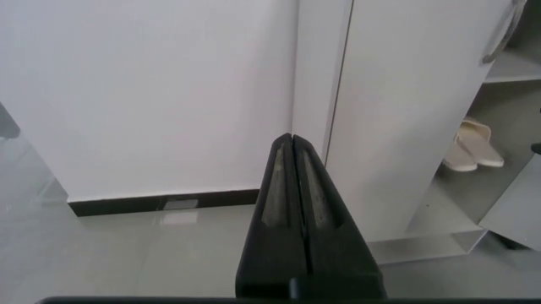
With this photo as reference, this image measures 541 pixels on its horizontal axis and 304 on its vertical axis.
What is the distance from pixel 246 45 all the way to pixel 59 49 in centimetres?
36.5

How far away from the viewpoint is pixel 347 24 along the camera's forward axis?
0.337 meters

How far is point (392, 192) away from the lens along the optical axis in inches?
21.19

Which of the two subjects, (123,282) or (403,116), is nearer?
(403,116)

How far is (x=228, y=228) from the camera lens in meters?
0.779

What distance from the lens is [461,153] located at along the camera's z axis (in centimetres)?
56.2

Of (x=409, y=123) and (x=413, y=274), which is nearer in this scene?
(x=409, y=123)

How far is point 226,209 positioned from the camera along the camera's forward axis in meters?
0.824

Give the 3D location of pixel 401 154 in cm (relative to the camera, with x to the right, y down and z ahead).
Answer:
(22.8, -0.2, 48.0)

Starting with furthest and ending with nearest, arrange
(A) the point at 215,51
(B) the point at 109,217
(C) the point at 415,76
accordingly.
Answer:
(B) the point at 109,217, (A) the point at 215,51, (C) the point at 415,76

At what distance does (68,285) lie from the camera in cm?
64.6

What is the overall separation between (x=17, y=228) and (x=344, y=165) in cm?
89.6

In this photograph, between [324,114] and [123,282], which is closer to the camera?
[324,114]

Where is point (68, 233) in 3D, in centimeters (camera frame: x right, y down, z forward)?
(-55.3, 21.4, 75.2)

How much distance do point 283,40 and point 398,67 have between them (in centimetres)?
27.4

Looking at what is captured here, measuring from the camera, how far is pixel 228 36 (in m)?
0.557

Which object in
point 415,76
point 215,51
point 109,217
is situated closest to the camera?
point 415,76

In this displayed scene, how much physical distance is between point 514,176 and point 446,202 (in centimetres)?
17.6

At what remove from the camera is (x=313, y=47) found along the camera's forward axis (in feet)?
1.510

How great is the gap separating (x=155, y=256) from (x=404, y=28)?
0.724 meters

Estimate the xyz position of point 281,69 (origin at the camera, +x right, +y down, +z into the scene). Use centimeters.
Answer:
(2.6, -19.1, 61.3)

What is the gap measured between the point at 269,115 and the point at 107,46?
0.366 meters

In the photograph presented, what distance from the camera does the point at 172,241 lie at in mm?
742
